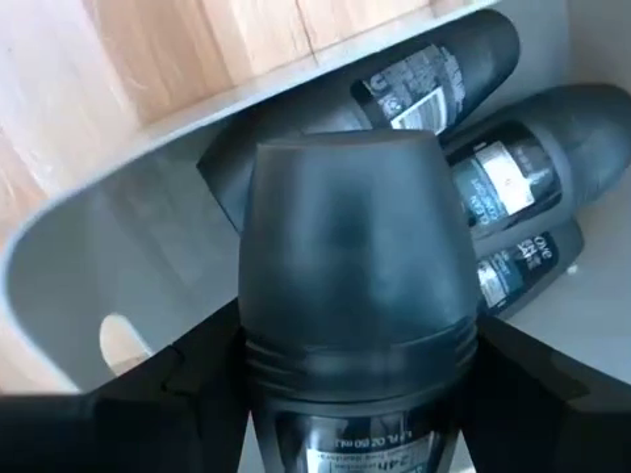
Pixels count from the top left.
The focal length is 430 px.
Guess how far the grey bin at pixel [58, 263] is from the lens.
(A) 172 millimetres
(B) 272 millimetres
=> (A) 172 millimetres
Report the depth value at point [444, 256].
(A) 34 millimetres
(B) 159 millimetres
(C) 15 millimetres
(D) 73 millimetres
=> (D) 73 millimetres
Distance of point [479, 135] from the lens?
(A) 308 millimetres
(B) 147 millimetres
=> (B) 147 millimetres
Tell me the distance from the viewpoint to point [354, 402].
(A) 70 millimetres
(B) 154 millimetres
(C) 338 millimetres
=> (A) 70 millimetres
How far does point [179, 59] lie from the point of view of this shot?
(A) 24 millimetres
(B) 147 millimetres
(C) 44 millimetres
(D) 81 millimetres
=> (B) 147 millimetres
